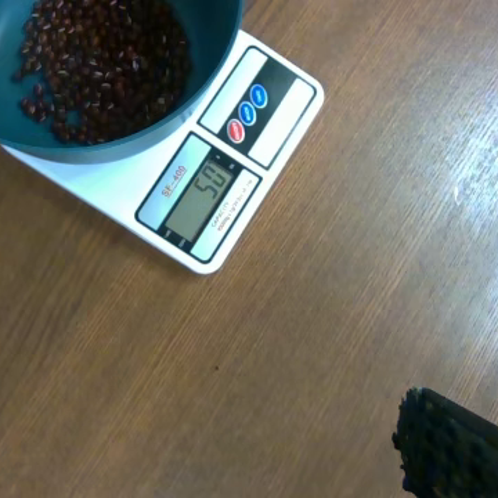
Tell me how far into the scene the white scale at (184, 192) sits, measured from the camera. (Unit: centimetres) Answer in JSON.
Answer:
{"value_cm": 28.5}
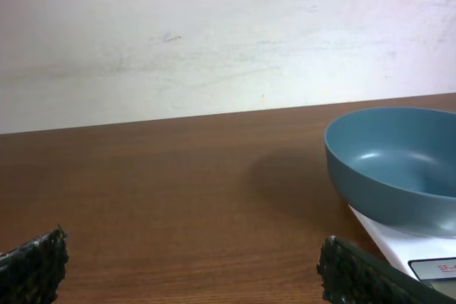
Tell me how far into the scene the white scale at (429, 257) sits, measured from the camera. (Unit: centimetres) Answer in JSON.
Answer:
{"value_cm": 24.4}
